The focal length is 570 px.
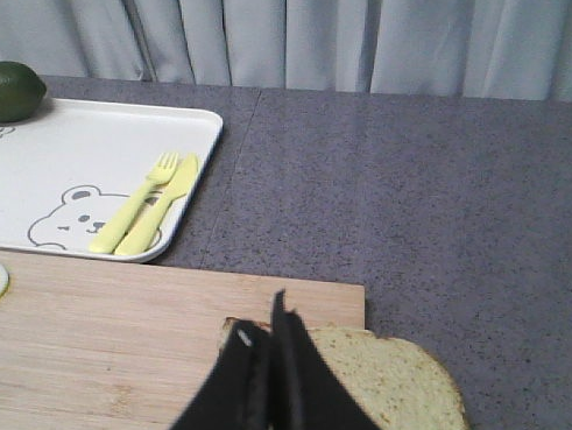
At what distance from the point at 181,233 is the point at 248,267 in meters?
0.07

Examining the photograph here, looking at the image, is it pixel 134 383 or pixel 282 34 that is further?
pixel 282 34

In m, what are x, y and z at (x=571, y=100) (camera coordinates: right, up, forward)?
(0.342, 0.138, 0.712)

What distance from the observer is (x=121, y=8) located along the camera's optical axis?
2.260 ft

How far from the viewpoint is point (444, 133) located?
64.7cm

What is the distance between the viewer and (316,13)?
0.67 meters

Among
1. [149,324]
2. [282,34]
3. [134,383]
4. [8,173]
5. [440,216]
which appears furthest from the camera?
[282,34]

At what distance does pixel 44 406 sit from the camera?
1.102 ft

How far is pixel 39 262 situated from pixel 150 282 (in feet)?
0.30

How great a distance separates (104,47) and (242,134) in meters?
0.25

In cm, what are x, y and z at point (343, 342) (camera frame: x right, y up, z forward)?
(3.5, -7.9, 36.0)

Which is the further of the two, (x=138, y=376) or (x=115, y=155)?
(x=115, y=155)

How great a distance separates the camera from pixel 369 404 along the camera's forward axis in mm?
326

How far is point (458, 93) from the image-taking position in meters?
0.72

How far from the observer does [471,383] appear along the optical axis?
0.38 metres

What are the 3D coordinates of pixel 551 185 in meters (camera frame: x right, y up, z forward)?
(0.252, 0.028, 0.564)

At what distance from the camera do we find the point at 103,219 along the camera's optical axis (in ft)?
1.64

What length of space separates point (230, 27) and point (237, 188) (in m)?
0.26

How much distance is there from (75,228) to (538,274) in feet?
1.25

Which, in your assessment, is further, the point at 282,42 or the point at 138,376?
the point at 282,42

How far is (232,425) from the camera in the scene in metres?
0.08

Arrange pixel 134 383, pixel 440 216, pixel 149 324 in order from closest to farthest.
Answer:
pixel 134 383 < pixel 149 324 < pixel 440 216

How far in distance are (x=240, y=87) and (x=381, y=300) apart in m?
0.40
